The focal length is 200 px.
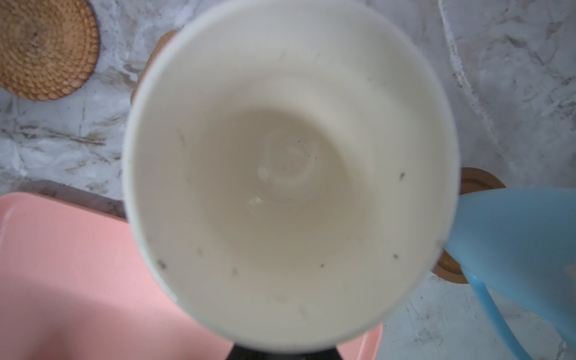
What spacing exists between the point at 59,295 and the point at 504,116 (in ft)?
1.559

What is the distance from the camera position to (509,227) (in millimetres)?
131

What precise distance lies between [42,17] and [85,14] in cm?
3.8

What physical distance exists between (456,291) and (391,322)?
76mm

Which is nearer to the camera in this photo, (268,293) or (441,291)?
(268,293)

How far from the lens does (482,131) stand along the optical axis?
0.210 meters

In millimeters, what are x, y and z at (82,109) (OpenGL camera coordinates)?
(-192, 62, -193)

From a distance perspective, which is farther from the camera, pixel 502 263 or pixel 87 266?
pixel 87 266

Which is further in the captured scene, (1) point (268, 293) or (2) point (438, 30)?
(2) point (438, 30)

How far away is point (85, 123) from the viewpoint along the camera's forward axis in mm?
194

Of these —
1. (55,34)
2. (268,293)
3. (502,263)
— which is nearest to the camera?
(268,293)

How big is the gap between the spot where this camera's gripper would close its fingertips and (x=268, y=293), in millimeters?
36

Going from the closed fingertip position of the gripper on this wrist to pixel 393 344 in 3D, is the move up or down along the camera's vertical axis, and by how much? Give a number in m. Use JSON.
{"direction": "down", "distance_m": 0.112}

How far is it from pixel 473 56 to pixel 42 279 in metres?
0.474

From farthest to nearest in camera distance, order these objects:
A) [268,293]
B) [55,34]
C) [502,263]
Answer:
[55,34], [502,263], [268,293]

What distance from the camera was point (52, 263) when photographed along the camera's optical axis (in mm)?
193

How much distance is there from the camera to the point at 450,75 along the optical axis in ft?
0.680

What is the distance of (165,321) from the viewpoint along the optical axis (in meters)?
0.199

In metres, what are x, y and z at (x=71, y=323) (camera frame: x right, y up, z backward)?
(-0.205, -0.131, -0.195)

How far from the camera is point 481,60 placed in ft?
0.683

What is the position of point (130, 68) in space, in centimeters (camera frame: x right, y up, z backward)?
(-14.7, 9.9, -19.4)

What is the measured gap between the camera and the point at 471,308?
21.5 centimetres

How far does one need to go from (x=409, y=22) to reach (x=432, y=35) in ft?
0.088

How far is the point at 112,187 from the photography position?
0.643ft

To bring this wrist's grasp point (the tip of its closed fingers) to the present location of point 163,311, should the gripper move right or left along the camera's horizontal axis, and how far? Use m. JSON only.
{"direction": "left", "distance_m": 0.117}

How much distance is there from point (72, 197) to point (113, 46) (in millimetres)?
141

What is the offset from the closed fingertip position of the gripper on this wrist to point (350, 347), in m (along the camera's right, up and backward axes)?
(0.070, -0.112, -0.113)
